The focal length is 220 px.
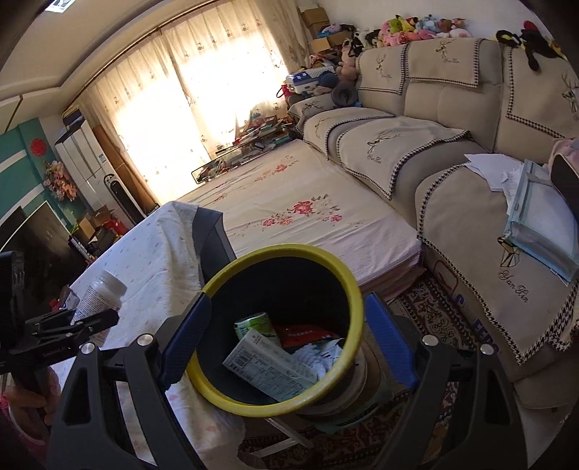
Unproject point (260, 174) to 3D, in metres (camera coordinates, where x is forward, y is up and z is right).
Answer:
(1.931, 0.561, -0.243)

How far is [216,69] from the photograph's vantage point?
200.8 cm

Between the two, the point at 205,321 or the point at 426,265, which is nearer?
the point at 205,321

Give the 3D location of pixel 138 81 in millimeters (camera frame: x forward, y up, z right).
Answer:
(1770, 1928, -1855)

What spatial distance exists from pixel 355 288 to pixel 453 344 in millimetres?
760

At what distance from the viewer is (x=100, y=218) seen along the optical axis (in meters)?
1.81

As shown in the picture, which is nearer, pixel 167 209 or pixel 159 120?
pixel 167 209

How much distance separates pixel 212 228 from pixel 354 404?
0.56 meters

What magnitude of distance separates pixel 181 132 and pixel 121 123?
35.61 inches

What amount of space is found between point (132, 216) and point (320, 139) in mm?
2227

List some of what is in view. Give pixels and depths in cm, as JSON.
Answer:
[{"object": "carton", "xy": [267, 365], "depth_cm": 26.4}, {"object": "green can", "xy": [253, 325], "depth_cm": 31.6}, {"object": "beige sofa", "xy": [452, 188], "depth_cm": 54.5}, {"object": "trash bin", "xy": [289, 325], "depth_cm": 37.3}]

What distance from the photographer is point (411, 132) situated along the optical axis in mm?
847

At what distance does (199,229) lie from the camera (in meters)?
0.53

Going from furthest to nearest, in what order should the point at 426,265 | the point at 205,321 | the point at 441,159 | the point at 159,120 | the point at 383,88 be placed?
the point at 159,120
the point at 383,88
the point at 426,265
the point at 441,159
the point at 205,321

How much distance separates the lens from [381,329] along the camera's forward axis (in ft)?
0.29

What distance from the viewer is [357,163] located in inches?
41.99

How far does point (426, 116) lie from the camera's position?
100.1 cm

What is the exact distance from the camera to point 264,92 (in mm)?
2319
